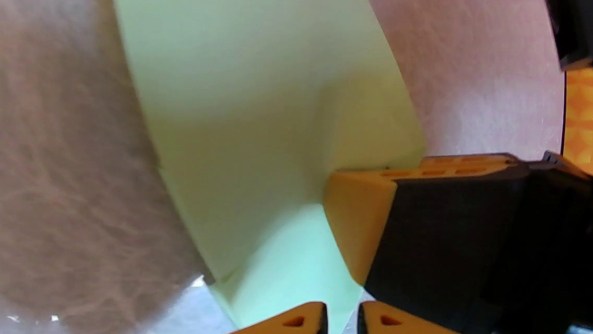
lateral correction for the paper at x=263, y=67 = Left.
EE vertical move in image to aim at the paper = Up.
axial distance tip to the paper = 4.6 centimeters.
